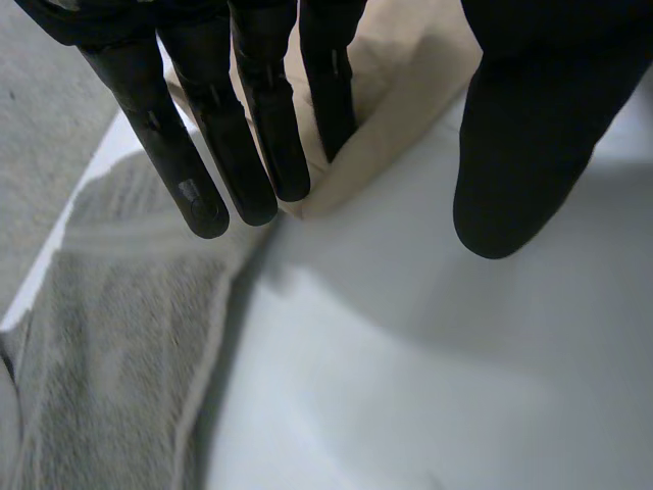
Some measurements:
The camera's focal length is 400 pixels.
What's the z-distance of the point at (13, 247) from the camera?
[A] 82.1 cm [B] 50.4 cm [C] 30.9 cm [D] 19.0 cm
[B] 50.4 cm
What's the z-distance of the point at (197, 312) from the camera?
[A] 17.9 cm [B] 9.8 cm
[A] 17.9 cm
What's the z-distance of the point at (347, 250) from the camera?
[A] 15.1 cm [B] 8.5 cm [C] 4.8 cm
[A] 15.1 cm
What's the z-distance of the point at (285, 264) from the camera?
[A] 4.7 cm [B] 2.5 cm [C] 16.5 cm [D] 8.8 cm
[C] 16.5 cm
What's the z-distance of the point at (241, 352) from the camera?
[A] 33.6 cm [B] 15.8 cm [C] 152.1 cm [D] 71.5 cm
[B] 15.8 cm
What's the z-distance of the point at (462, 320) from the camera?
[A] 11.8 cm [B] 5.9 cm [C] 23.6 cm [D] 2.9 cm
[A] 11.8 cm
